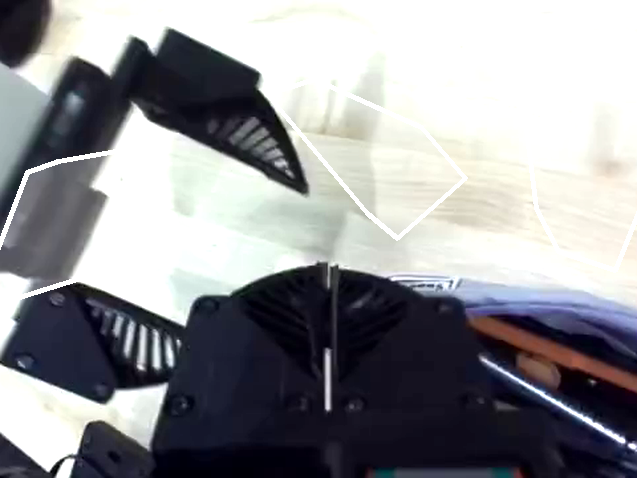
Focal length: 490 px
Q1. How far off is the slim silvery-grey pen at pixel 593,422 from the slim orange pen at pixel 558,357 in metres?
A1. Approximately 0.033 m.

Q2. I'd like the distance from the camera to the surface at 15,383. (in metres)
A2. Approximately 0.511 m.

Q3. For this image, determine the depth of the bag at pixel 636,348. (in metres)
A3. Approximately 0.228 m.

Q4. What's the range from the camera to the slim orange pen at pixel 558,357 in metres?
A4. Approximately 0.247 m.

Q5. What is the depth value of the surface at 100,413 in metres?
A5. Approximately 0.446 m.

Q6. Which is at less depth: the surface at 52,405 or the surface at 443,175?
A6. The surface at 443,175.

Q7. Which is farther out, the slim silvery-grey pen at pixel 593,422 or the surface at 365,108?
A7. The surface at 365,108.

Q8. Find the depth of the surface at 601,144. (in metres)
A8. Approximately 0.287 m.

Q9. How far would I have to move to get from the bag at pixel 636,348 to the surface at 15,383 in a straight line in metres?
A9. Approximately 0.554 m.

